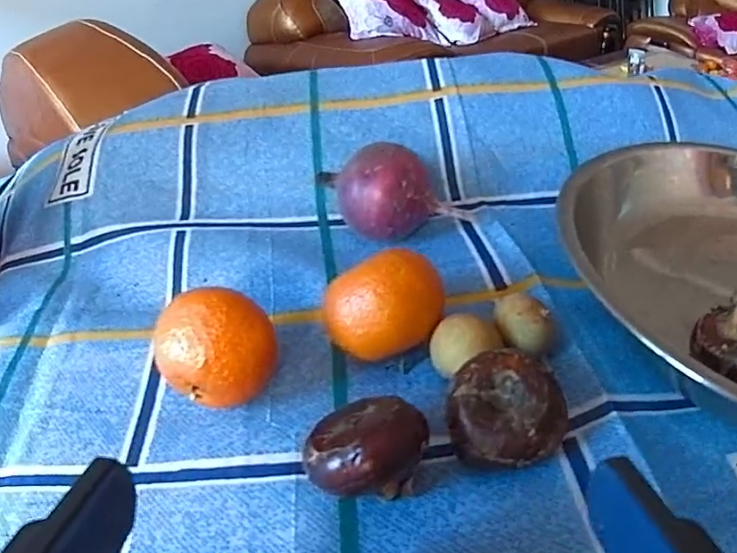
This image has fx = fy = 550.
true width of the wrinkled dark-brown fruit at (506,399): 1.5 inches
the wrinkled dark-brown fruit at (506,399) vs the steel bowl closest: The wrinkled dark-brown fruit
